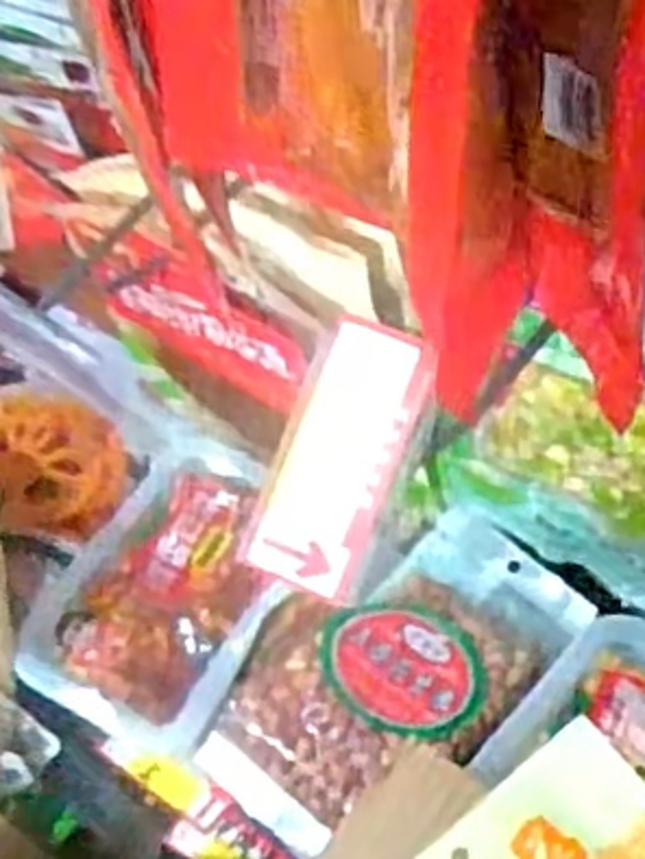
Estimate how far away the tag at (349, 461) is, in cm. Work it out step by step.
Edges: (395, 330), (291, 589)
True size ~ 9.0 cm
Apparent size = sqrt((395 - 291)**2 + (589 - 330)**2) = 279 px
Focal length ~ 1300 px
Distance = focal length * true size / apparent size = 1300 * 9.0 / 279 = 41.9 cm
